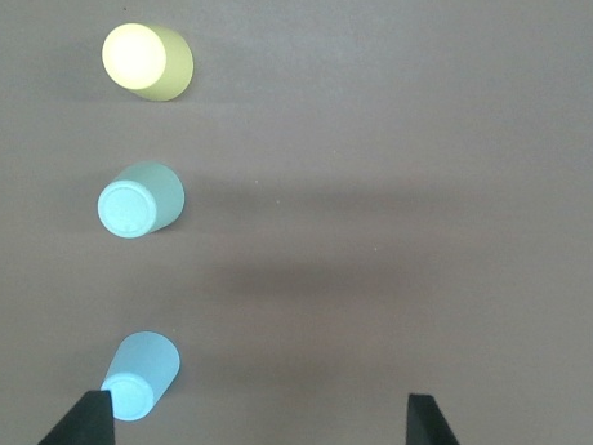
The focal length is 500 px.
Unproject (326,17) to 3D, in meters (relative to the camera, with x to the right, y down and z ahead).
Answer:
(0.031, -0.211, 0.513)

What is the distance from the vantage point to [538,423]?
0.623 meters

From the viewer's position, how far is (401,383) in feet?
1.993

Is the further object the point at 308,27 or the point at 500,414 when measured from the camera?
the point at 500,414

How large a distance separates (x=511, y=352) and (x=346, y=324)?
20.5 cm

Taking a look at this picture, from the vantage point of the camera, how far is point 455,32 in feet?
1.697

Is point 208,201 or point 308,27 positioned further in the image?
point 208,201

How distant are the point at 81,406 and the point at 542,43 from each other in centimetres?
55.3

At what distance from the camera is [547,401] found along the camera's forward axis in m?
0.616

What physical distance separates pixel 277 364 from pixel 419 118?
32.9 cm

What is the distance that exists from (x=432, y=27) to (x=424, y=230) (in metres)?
0.217

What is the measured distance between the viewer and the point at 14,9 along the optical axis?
1.667 ft

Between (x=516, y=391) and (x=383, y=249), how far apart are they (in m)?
0.252

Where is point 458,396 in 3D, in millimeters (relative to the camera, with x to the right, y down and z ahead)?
(200, 215, 613)

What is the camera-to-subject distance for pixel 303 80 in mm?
527

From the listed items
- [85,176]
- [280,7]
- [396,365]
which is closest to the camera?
[280,7]

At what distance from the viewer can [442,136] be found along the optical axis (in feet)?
1.775

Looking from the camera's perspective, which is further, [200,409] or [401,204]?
[200,409]

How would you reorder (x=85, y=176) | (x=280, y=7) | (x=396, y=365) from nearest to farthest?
(x=280, y=7), (x=85, y=176), (x=396, y=365)

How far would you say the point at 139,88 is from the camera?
452 mm

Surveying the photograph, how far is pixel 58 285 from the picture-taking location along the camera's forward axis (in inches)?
22.64

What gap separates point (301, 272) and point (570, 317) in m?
0.328

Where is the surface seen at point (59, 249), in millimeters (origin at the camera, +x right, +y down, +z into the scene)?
(-269, 31, 566)
